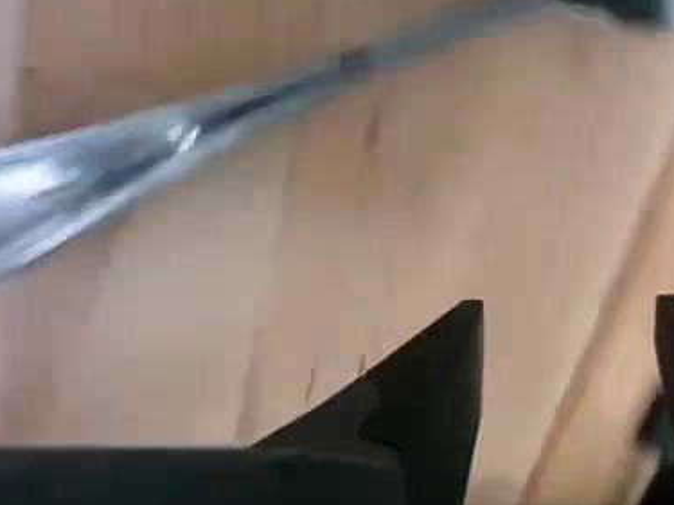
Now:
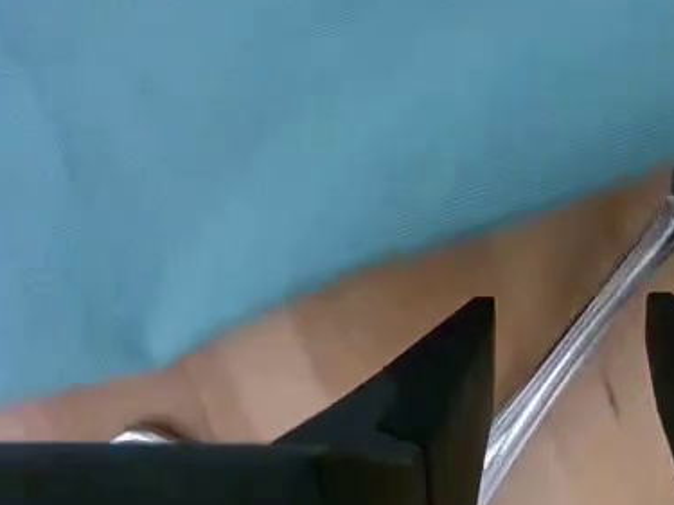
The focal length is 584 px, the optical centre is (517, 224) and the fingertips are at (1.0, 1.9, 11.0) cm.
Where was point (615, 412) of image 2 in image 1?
[369, 141]
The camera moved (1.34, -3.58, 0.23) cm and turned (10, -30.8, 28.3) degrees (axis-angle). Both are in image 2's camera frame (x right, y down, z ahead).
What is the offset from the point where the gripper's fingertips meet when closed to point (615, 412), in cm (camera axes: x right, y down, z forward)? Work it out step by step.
Match in image 1: (369, 141)
Lens distortion: small
With the camera's turn undone = (369, 141) rotated by (-10, 30.8, -28.3) degrees = (682, 244)
Shift in y = 244 - 412 = -168 px
Pixels from centre = 244 - 224 = 20 px
Depth = (focal length * move down - pixels from centre * move ahead) / shift = (584 * (-3.58) - 20 * 0.23) / (-168) = (-2090.72 - 4.6) / (-168) = -2095.32 / (-168) = 12.5 cm
Right of the camera = (x - centre x) * depth / focal length = (615 - 517) * 12.5 / 584 = 2.1 cm
Down from the camera = (y - centre y) * depth / focal length = (412 - 224) * 12.5 / 584 = 4.0 cm
Offset = (right, down, depth) - fingertips = (2.1, 4.0, 12.5) - (1.0, 1.9, 11.0) = (1.1, 2.1, 1.5) cm
Would closing now pinch that exact spot? no
